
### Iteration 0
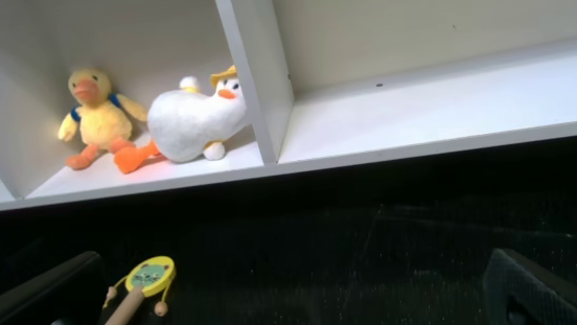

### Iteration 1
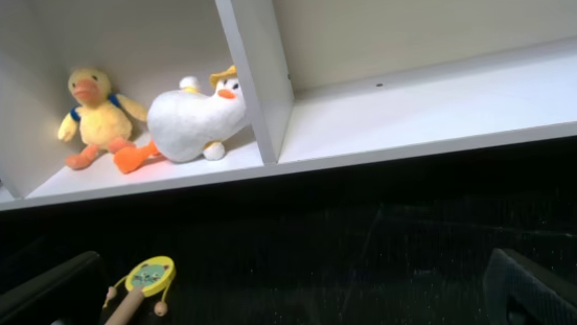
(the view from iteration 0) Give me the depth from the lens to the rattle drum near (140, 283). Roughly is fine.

33 cm

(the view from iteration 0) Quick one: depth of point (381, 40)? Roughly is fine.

44 cm

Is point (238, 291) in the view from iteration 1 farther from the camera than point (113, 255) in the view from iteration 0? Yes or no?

no

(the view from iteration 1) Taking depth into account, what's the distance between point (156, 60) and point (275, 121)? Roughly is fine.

22 cm

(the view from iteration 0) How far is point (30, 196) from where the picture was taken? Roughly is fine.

39 cm

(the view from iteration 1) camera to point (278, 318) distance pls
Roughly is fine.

28 cm

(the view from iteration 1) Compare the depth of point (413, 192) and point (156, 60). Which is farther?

point (156, 60)

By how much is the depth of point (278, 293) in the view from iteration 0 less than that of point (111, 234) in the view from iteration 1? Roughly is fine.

14 cm

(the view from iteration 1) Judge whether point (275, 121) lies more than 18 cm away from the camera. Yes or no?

yes

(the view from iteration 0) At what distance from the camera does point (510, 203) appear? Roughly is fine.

33 cm

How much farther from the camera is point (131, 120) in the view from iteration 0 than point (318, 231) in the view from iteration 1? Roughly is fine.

12 cm

